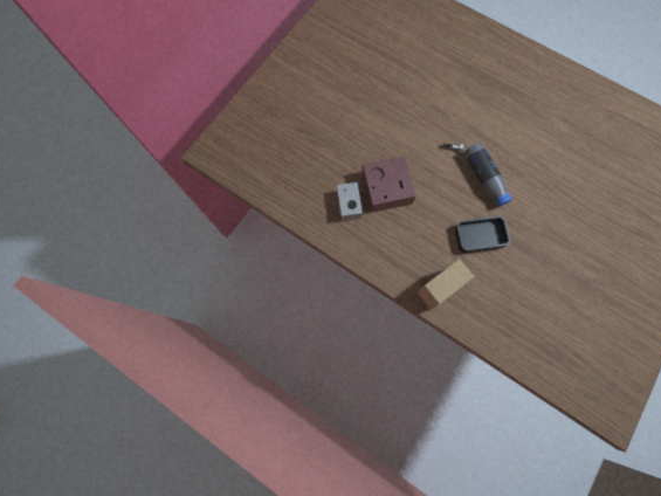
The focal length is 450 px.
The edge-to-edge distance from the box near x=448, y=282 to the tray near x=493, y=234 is 4.0 cm.
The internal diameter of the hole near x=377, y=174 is 2.8 cm.
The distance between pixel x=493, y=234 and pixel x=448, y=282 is 17.2 cm.
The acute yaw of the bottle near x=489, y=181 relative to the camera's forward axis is 20 degrees.
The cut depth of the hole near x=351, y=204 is 2.0 cm.
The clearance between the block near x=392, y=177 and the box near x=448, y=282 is 14.4 cm.
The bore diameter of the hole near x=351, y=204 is 2.0 cm.
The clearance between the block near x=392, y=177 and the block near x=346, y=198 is 1.7 cm.
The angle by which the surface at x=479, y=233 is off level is 0 degrees.
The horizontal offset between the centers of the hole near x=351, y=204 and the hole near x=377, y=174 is 7.6 cm.
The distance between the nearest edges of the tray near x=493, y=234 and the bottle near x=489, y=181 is 2.1 cm.
